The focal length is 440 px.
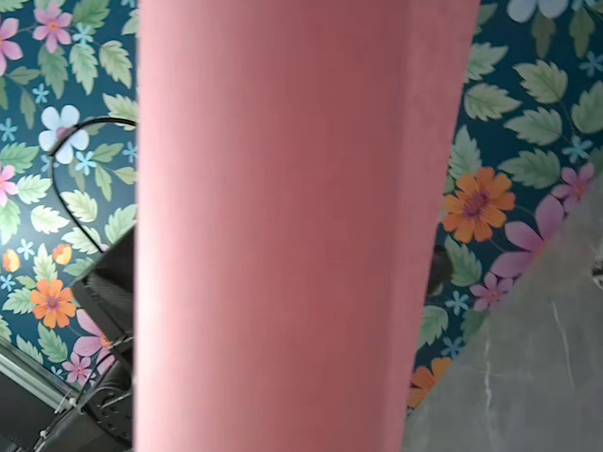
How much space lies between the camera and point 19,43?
66.2 cm

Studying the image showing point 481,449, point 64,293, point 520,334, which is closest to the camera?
point 481,449

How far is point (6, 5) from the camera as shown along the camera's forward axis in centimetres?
65.5

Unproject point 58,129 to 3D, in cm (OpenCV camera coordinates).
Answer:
(-40.5, -15.2, 68.0)

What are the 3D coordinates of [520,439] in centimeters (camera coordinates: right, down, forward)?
(21.3, 20.2, 47.0)

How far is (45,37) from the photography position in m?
0.661

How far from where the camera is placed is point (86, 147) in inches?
27.05

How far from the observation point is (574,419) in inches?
17.11

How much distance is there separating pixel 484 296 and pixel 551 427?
0.294 m

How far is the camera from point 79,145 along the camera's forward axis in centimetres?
68.6

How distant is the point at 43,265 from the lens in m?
0.711

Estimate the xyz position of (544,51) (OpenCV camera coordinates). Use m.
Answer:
(0.316, -0.216, 0.683)

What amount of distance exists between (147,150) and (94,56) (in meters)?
0.713

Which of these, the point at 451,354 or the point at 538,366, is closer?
the point at 538,366

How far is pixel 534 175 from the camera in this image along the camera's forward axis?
0.707 meters

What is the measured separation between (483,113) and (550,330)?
302mm

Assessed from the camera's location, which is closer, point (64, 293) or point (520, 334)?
point (520, 334)

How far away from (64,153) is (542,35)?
0.721 metres

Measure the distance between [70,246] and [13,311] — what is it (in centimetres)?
17.6

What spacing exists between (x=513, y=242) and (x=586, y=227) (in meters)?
0.130

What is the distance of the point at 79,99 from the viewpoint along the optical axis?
674 mm

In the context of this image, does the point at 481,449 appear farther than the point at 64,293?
No

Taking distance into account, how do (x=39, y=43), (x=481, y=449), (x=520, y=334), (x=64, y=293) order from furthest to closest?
(x=64, y=293)
(x=39, y=43)
(x=520, y=334)
(x=481, y=449)
